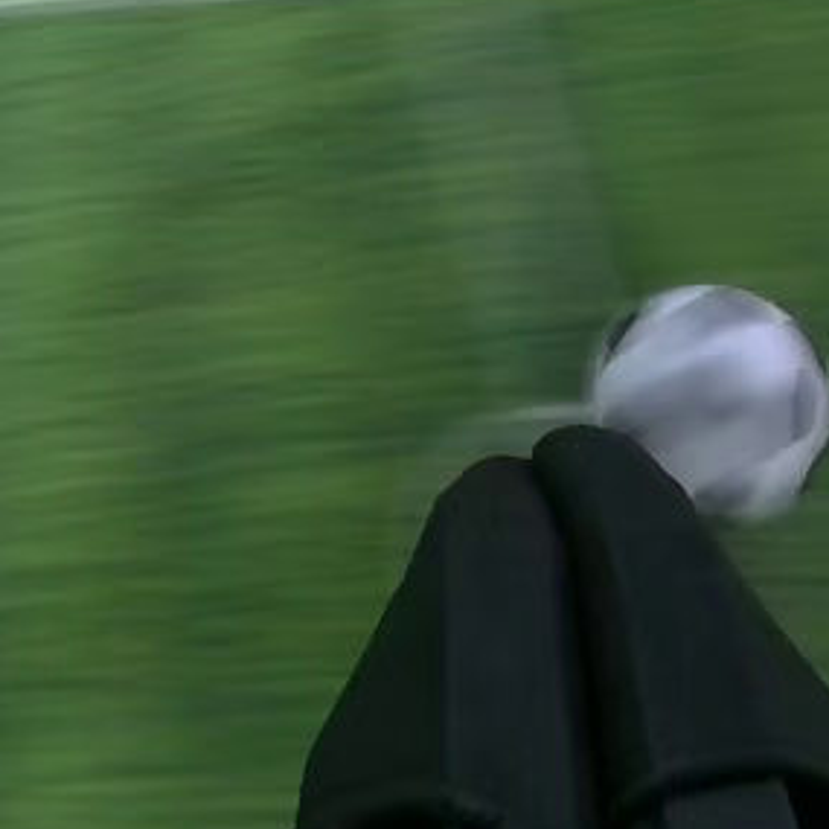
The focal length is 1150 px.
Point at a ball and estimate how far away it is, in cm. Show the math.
Pixel: (719, 397)
Endpoints: (629, 319), (813, 466)
Apparent size = sqrt((813 - 629)^2 + (466 - 319)^2) = 236 px
True size ≈ 2.5 cm
Distance = focal length * true size / apparent size = 1150 * 2.5 / 236 = 12.2 cm
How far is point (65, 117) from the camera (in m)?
0.142
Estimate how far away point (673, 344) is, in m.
0.120
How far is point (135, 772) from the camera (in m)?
0.105
